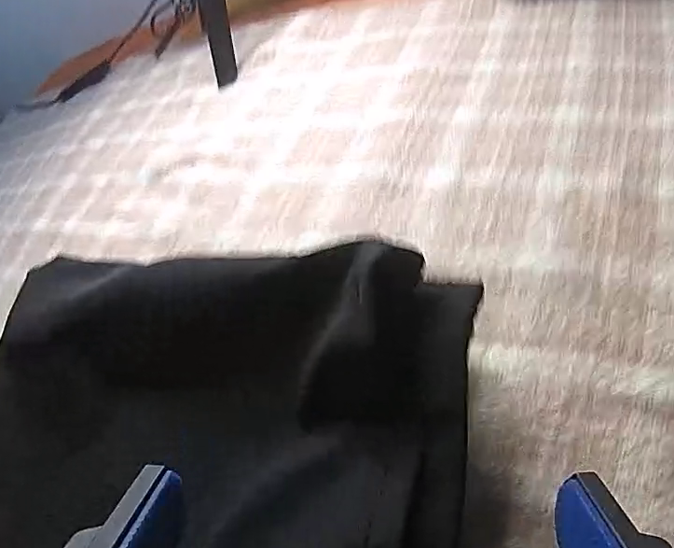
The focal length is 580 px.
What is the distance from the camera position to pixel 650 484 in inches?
5.14

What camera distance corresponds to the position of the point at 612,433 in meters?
0.144

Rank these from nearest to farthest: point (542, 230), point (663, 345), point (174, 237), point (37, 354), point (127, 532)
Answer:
point (127, 532) → point (663, 345) → point (542, 230) → point (37, 354) → point (174, 237)

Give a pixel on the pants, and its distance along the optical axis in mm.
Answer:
(247,416), 178 mm

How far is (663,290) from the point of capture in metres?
0.162

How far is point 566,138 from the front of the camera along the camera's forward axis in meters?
0.218

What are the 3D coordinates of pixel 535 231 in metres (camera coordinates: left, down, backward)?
(-0.071, -0.016, -0.197)

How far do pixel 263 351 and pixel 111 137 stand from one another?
29.4 cm

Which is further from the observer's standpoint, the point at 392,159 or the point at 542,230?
the point at 392,159

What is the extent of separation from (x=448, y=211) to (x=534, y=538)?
12.6 centimetres

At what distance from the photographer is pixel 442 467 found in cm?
14.3

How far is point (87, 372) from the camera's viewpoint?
218 millimetres

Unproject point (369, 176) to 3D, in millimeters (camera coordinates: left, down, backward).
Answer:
(-14, -43, -249)

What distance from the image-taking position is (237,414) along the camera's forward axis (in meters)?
0.181

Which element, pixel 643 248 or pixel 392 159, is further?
pixel 392 159

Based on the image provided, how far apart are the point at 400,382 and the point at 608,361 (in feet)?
0.211

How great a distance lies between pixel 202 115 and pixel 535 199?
0.229 m

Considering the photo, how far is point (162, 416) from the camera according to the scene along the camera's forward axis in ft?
0.641
